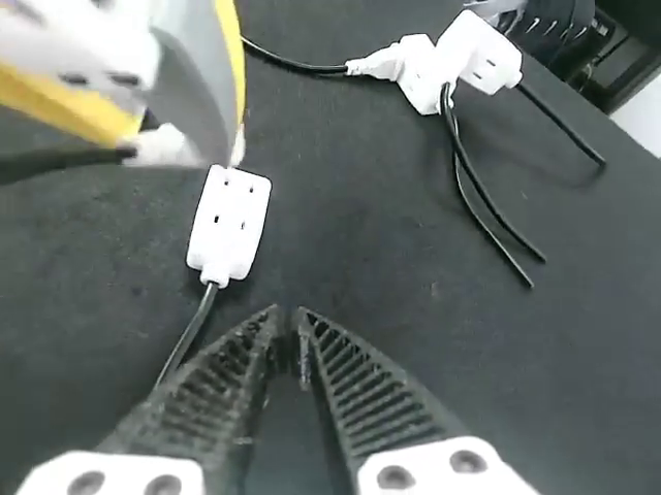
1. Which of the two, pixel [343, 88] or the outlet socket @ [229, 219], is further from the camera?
pixel [343, 88]
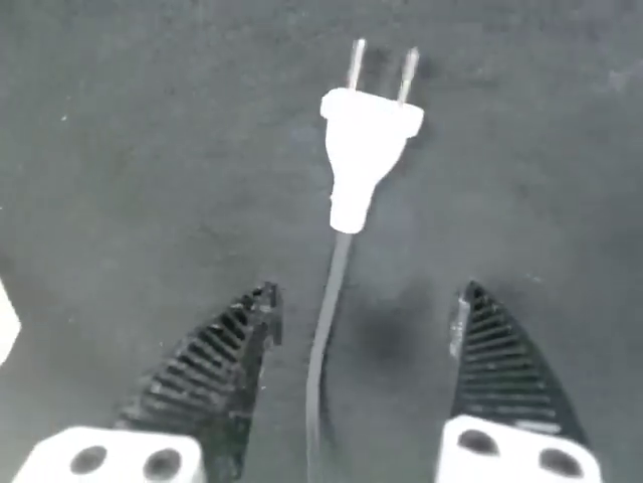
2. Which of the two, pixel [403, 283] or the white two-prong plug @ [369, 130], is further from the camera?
pixel [403, 283]
